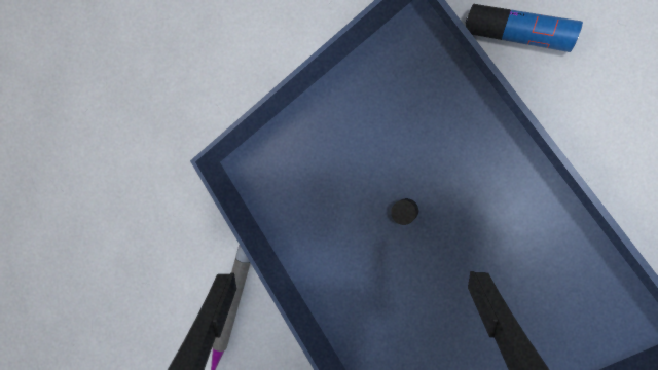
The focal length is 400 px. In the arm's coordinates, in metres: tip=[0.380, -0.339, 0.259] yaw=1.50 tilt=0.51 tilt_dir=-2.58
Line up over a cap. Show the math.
Cap: pixel (404, 211)
Where the gripper would land: (416, 217)
Offset right in the image ≈ -0.005 m
Offset up in the image ≈ 0.006 m
Image right, in the arm's axes = (cos(yaw), sin(yaw)) = (cos(1.50), sin(1.50)) = (0.071, 0.997)
Image up, in the arm's axes = (-sin(yaw), cos(yaw)) = (-0.997, 0.071)
Move = offset right × image right + offset up × image up = -0.005 × (0.071, 0.997) + 0.006 × (-0.997, 0.071) = (-0.006, -0.005) m
New position = tip + move = (0.380, -0.339) + (-0.006, -0.005) = (0.374, -0.344) m
Distance to move = √((-0.006)² + (-0.005)²) = 0.008 m
Lined up before the move (within 0.02 m)? 0.008 < 0.02, so yes
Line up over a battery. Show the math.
Battery: pixel (523, 27)
Where the gripper would land: (416, 217)
Offset right in the image ≈ 0.068 m
Offset up in the image ≈ 0.121 m
Image right, in the arm's axes = (cos(yaw), sin(yaw)) = (cos(1.50), sin(1.50)) = (0.071, 0.997)
Image up, in the arm's axes = (-sin(yaw), cos(yaw)) = (-0.997, 0.071)
Move = offset right × image right + offset up × image up = 0.068 × (0.071, 0.997) + 0.121 × (-0.997, 0.071) = (-0.116, 0.076) m
New position = tip + move = (0.380, -0.339) + (-0.116, 0.076) = (0.264, -0.263) m
Distance to move = √((-0.116)² + 0.076²) = 0.139 m
Lined up before the move (within 0.02 m)? 0.139 ≥ 0.02, so no
